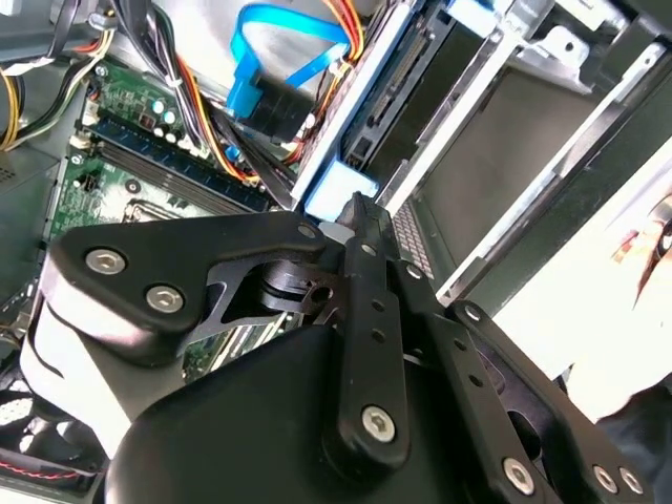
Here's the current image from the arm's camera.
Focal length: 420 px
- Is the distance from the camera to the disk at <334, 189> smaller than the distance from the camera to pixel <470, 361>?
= No.
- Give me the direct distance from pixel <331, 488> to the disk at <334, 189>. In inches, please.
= 5.2
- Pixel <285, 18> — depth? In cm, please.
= 17.5
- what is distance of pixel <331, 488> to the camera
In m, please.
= 0.060
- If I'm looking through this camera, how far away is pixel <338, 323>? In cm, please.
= 9.1
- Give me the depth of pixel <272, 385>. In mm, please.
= 72
